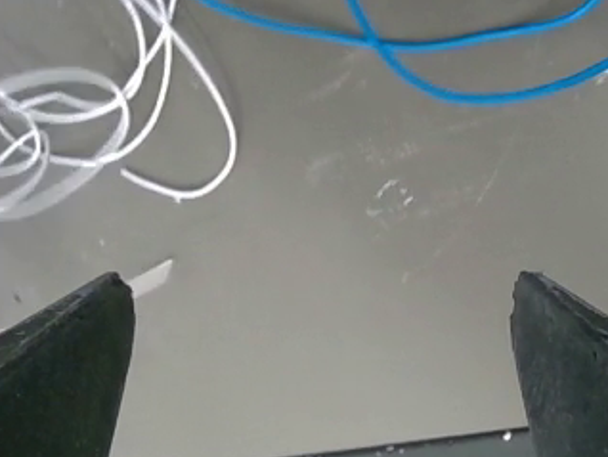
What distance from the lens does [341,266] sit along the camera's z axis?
0.902ft

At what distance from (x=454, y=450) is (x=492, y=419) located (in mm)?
27

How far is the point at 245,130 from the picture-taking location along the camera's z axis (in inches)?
10.19

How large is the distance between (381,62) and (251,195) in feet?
0.256

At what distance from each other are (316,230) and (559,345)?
15.8 cm

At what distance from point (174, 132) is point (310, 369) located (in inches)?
4.45

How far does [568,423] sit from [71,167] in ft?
0.804

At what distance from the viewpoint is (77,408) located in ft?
0.385

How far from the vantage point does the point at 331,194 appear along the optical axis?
0.846ft

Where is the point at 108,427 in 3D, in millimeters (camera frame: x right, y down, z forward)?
(-34, 34, 133)

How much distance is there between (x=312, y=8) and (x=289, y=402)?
7.09 inches

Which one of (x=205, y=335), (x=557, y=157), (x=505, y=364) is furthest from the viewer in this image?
(x=205, y=335)

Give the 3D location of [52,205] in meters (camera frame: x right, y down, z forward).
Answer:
(-0.109, -0.010, 0.330)

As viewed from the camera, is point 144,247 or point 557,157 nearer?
point 557,157

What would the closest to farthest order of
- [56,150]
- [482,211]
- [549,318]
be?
[549,318], [482,211], [56,150]

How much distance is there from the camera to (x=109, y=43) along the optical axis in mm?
264

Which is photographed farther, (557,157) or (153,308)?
(153,308)

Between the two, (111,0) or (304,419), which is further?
(304,419)

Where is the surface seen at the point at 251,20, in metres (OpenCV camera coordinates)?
(-0.016, -0.066, 0.233)

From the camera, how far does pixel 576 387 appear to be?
0.109 m

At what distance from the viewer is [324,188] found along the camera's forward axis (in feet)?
0.846

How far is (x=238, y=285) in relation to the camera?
1.003 feet

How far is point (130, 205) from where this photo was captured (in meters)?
0.307
